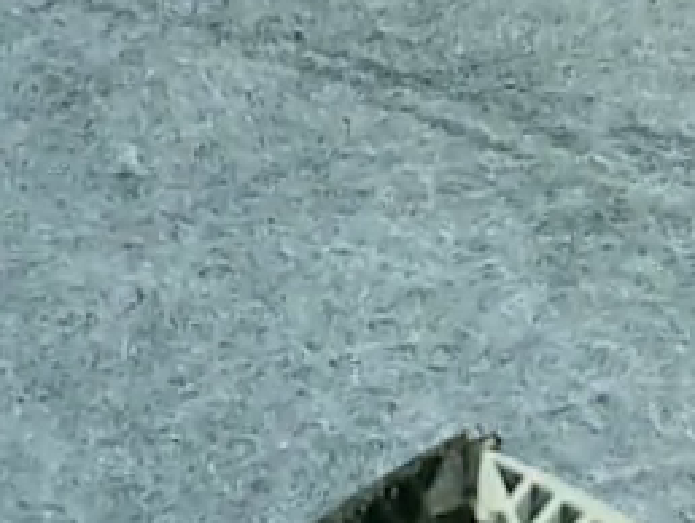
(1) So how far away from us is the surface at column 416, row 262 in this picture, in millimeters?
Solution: 219 mm
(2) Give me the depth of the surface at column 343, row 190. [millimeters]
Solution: 228 mm
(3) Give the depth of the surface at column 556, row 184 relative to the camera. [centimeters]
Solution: 21.8 cm
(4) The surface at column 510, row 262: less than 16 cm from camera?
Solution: No
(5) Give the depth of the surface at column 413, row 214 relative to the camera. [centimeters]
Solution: 22.3 cm
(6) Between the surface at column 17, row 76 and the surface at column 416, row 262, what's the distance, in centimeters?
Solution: 9.2 cm
